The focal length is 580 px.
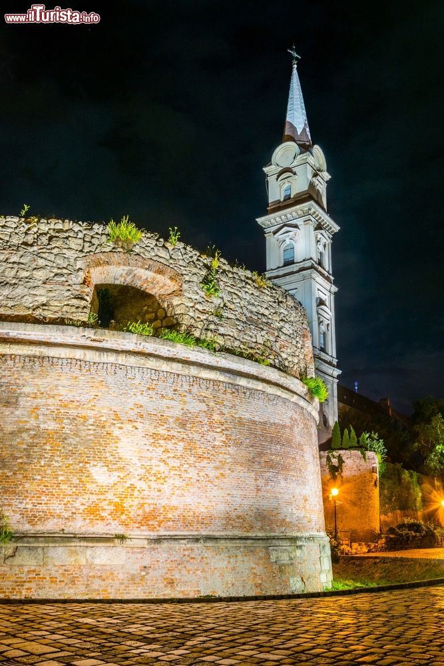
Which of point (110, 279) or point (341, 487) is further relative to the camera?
point (341, 487)

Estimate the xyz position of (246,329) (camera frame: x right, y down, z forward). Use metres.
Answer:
(0.53, -0.08, 12.38)

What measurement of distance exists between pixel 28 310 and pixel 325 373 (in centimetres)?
4255

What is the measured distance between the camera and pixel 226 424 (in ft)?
36.6

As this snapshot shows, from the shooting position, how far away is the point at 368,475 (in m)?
26.0

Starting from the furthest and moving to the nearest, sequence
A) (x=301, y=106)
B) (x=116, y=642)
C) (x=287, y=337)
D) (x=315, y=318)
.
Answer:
(x=301, y=106) → (x=315, y=318) → (x=287, y=337) → (x=116, y=642)

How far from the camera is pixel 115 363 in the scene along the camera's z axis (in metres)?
10.1

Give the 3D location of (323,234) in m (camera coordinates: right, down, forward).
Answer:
(9.51, -9.23, 54.00)

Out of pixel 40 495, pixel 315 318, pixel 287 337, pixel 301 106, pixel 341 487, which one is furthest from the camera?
pixel 301 106

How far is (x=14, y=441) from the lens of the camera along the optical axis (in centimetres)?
926

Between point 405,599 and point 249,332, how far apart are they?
5.80m

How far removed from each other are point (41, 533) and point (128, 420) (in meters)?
2.23

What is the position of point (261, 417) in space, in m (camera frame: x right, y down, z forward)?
(0.81, 1.73, 11.91)

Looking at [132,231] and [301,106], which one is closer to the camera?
[132,231]

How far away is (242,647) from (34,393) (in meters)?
5.66

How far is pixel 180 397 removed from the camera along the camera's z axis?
1066 cm

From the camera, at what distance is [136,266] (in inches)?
435

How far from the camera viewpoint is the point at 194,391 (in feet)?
35.7

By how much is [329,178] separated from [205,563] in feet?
173

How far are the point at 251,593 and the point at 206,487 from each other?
2006mm

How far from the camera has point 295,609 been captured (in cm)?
807

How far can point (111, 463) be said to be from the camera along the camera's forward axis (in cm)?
962

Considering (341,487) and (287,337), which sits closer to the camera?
(287,337)
